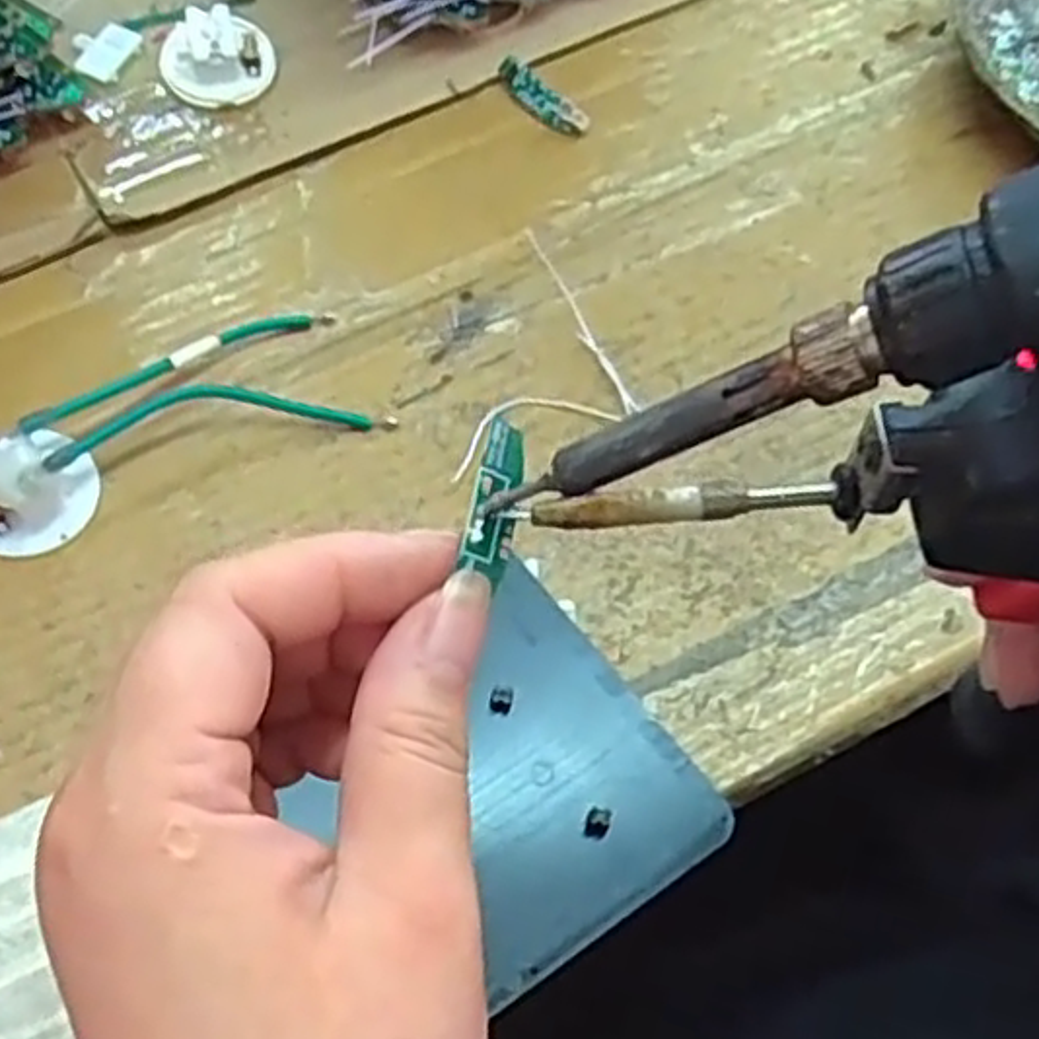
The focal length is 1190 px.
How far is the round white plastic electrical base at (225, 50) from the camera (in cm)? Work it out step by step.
Edges: (157, 57), (276, 57)
Physical size ≈ 4.1 cm
Size in the image = 276 − 157 = 119 px
Distance from the camera = focal length × physical size ÷ size in the image = 1190 × 4.1 ÷ 119 = 41.0 cm
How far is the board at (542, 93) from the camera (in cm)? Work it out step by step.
Edges: (501, 63), (583, 135)
Physical size ≈ 3.8 cm
Size in the image = √((583 − 501)² + (135 − 63)²) = 109 px
Distance from the camera = focal length × physical size ÷ size in the image = 1190 × 3.8 ÷ 109 = 41.5 cm
